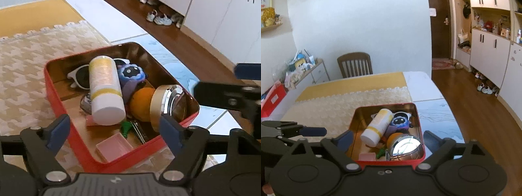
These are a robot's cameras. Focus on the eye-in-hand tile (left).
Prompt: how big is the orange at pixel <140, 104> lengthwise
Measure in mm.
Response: 49

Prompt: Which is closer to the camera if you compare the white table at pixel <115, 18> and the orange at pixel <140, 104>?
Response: orange

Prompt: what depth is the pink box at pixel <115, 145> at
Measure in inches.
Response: 10.2

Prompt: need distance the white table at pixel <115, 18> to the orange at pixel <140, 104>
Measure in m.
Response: 0.345

